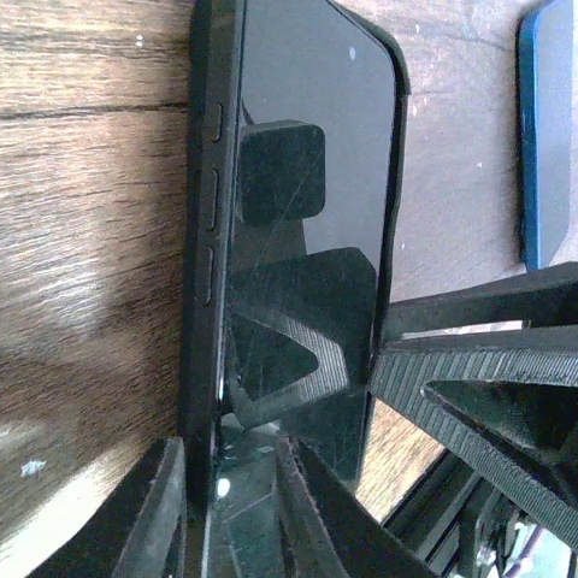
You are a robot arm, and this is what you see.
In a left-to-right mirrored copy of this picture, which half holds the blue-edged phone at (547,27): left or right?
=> Left
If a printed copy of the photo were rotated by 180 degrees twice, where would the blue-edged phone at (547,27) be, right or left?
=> Right
